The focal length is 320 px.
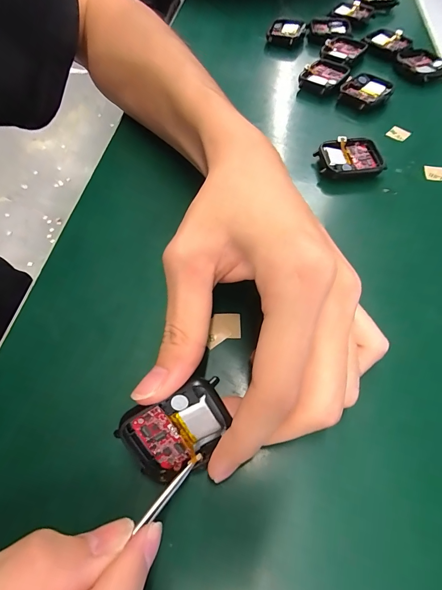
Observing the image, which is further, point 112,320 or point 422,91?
point 422,91

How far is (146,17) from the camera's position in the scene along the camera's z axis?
24.7 cm

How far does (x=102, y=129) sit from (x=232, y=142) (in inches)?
65.29

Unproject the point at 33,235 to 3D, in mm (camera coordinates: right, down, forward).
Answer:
(-700, -222, 1189)

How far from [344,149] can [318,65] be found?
12.3cm

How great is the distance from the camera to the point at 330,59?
1.033ft

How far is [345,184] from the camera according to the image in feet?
0.77

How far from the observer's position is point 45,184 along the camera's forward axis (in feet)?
4.37

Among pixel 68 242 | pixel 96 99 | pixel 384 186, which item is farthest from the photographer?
pixel 96 99

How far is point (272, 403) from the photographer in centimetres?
11.6

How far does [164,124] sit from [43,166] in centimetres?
143.8

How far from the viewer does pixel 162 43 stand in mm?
229

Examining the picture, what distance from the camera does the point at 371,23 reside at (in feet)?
1.21

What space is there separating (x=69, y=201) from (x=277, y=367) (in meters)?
1.38

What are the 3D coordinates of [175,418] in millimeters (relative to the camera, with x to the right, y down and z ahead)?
(-20, 53, 137)

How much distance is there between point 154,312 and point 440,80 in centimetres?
34.7

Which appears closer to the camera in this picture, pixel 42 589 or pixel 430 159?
pixel 42 589

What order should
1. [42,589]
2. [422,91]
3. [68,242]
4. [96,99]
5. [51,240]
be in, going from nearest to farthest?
1. [42,589]
2. [68,242]
3. [422,91]
4. [51,240]
5. [96,99]

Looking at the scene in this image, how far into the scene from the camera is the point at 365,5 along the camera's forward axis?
1.216 ft

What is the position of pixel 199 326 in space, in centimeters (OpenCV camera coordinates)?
(-0.9, 1.3, 13.5)

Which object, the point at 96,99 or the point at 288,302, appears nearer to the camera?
the point at 288,302

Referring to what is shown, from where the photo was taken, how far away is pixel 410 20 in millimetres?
369

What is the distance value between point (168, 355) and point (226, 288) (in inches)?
2.59
